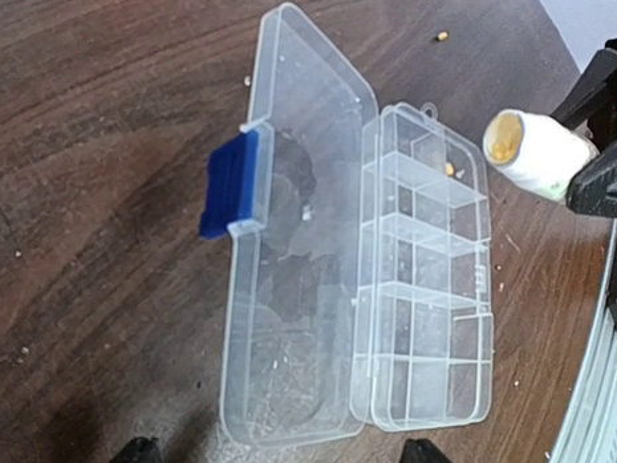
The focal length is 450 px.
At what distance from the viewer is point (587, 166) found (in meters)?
0.146

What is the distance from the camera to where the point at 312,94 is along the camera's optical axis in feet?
0.451

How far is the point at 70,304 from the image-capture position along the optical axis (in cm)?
10.8

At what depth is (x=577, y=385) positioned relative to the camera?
0.269 meters

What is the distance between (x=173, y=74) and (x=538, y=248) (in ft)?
0.781

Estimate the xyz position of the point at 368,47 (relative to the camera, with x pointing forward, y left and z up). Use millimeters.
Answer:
(205, -30, 90)

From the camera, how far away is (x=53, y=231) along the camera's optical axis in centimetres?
10.9

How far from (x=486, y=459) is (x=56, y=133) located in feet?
0.763

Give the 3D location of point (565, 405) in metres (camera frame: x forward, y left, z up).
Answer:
(0.254, -0.176, -0.116)

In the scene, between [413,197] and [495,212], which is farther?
[495,212]

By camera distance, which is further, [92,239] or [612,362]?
[612,362]

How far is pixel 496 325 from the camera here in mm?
217

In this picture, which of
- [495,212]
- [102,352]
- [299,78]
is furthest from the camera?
[495,212]

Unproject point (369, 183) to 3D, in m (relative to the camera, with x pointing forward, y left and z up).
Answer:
(0.165, -0.023, 0.018)

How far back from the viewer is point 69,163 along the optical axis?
0.115m

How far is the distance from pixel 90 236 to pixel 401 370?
11.1 cm

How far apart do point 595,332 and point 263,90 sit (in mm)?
328

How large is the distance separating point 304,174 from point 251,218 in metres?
0.033

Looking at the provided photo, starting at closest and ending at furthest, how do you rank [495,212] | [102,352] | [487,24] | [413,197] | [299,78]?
[102,352] → [299,78] → [413,197] → [495,212] → [487,24]

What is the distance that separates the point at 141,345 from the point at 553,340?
252 mm

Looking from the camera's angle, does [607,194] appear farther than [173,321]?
Yes

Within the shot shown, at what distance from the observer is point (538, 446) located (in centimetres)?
22.6

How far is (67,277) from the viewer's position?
0.108 m
